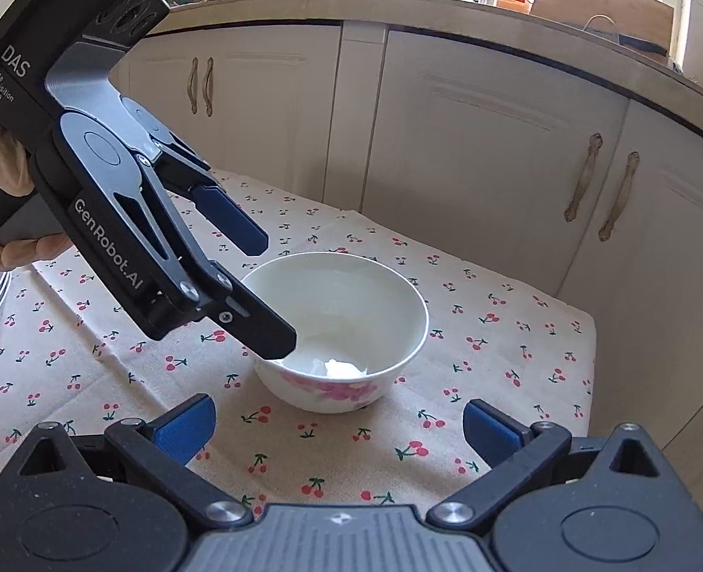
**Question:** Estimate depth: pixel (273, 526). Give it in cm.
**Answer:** 4.9 cm

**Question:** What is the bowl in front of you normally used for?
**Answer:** It is normally used for holding or serving food.

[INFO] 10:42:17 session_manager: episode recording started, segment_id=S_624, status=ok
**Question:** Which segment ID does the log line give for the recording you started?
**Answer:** The log line gives the segment ID as S_624.

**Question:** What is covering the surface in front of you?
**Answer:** The surface is covered by a pale cloth with a small red cherry print.

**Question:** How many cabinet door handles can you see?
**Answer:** Four handles

